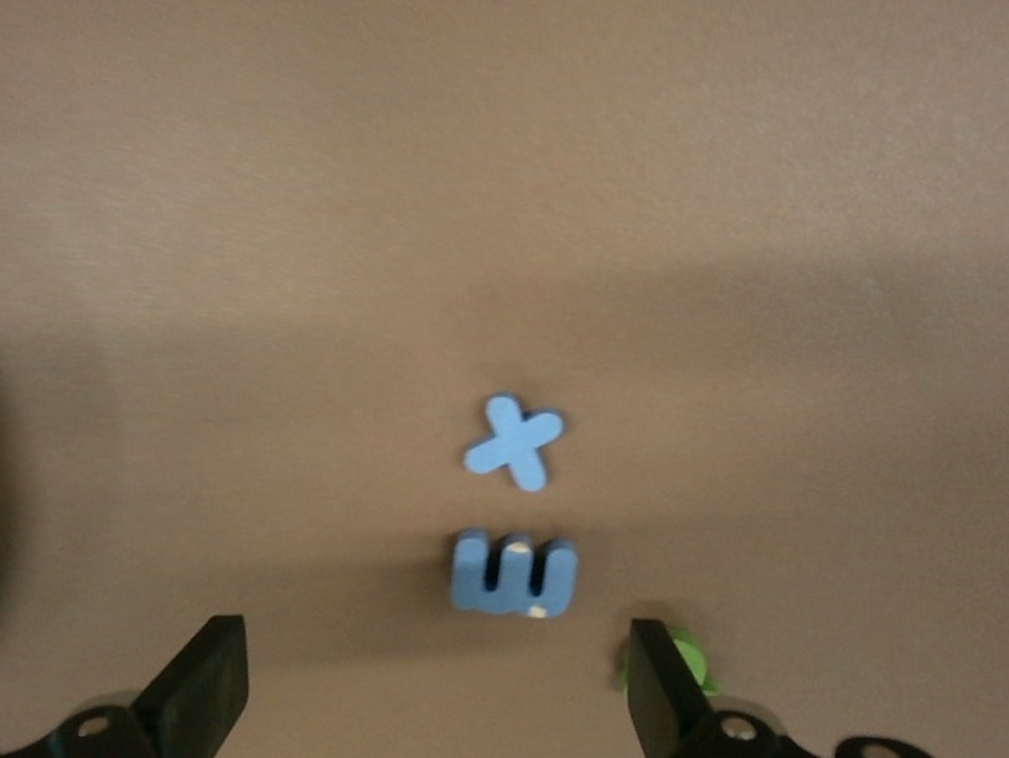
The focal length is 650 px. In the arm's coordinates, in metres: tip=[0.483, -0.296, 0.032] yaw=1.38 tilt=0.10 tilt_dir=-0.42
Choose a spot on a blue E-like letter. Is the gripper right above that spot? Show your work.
Blue E-like letter: pixel (512, 572)
Spot straight below the gripper: (446, 596)
Error right in the image ≈ 0.019 m
Error up in the image ≈ 0.008 m
Image right, in the arm's axes = (cos(yaw), sin(yaw)) = (cos(1.38), sin(1.38)) = (0.190, 0.982)
Image up, in the arm's axes = (-sin(yaw), cos(yaw)) = (-0.982, 0.190)
Move = error right × image right + error up × image up = 0.019 × (0.190, 0.982) + 0.008 × (-0.982, 0.190) = (-0.004, 0.020) m
Target = tip + move = (0.483, -0.296) + (-0.004, 0.020) = (0.479, -0.276) m
Length of the move = √((-0.004)² + 0.020²) = 0.02040 m
Lined up (within 0.02 m)? 0.02040 ≥ 0.02, so no
